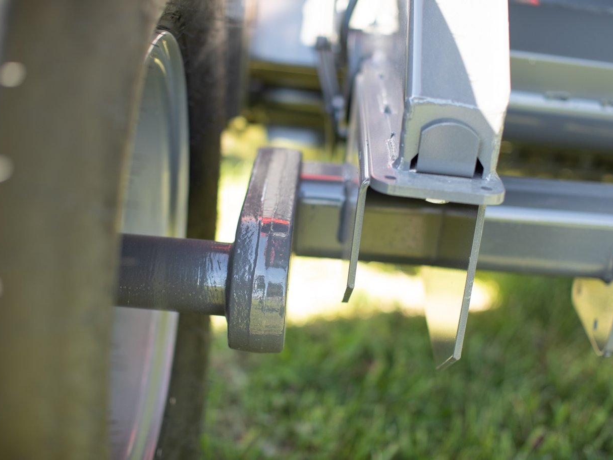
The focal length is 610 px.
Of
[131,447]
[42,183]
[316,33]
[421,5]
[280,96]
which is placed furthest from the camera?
[280,96]

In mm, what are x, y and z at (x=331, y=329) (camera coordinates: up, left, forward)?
(-355, -88, 2181)

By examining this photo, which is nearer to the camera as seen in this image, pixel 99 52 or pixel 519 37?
pixel 99 52

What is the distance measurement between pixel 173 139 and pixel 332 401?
94 cm

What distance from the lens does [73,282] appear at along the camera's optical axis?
50 centimetres

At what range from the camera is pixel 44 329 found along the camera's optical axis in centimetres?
50

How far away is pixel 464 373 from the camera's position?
6.38ft

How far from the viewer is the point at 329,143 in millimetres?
2081

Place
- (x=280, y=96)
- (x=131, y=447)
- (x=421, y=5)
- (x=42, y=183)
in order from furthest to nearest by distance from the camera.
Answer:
(x=280, y=96) > (x=131, y=447) > (x=421, y=5) > (x=42, y=183)

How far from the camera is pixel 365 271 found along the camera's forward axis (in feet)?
8.52

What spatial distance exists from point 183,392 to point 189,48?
67 cm

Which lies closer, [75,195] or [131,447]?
[75,195]

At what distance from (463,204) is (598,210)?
1.35ft

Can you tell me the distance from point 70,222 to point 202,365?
825mm

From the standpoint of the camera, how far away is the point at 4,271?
1.59 feet

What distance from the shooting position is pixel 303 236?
1.15 meters

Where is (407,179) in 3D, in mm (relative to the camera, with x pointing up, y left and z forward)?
(64, -127, 763)

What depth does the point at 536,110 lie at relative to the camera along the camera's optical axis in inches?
48.1

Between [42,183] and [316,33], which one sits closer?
[42,183]

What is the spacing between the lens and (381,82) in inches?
45.3

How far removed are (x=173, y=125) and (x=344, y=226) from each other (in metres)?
0.38

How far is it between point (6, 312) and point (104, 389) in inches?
4.3

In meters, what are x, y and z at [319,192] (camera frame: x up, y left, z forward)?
(0.07, -0.02, 1.14)
